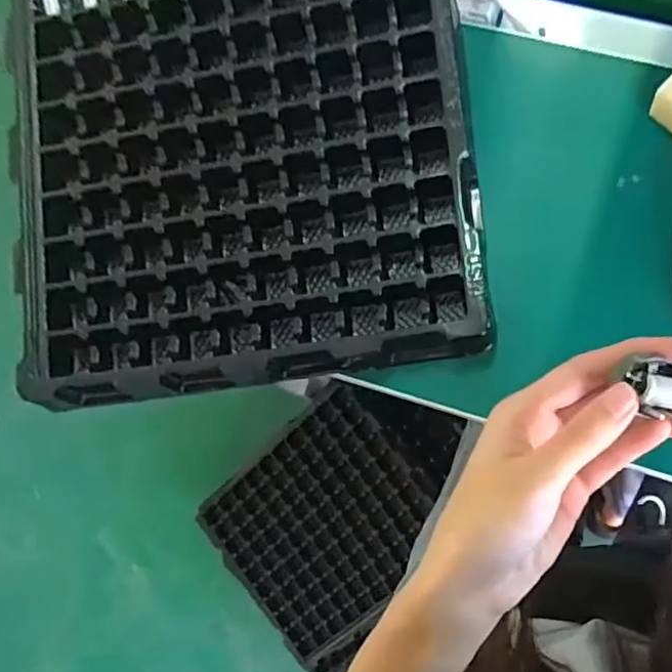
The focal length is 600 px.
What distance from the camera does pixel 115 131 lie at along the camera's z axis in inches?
21.69

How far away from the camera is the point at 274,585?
1053 millimetres

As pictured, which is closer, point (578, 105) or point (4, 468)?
point (578, 105)

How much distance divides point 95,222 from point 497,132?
0.326 metres

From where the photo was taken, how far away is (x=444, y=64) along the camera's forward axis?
47.1 centimetres

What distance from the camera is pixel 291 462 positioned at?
1.059 metres

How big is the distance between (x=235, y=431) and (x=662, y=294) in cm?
98.3

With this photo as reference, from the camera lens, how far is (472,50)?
1.647ft

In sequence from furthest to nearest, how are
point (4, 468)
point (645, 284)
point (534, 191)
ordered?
point (4, 468) → point (534, 191) → point (645, 284)

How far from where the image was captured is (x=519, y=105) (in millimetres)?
483

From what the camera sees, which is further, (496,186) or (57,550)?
(57,550)

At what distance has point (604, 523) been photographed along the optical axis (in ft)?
1.597

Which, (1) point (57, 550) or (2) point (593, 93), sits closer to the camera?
(2) point (593, 93)

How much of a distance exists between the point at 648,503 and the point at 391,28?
0.440 m

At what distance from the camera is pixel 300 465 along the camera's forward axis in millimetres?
1048

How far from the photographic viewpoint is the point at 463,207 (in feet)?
1.468

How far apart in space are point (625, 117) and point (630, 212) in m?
0.074

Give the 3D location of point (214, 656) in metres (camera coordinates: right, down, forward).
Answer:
(-0.256, 0.682, 1.232)

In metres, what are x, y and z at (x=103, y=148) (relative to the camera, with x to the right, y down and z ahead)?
(-0.172, -0.137, 0.549)

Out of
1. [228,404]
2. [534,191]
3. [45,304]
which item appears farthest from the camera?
[228,404]

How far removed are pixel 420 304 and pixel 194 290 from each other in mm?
185

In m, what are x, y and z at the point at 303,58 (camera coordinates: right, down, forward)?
(-0.016, -0.202, 0.516)

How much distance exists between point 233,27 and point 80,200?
18.0 centimetres
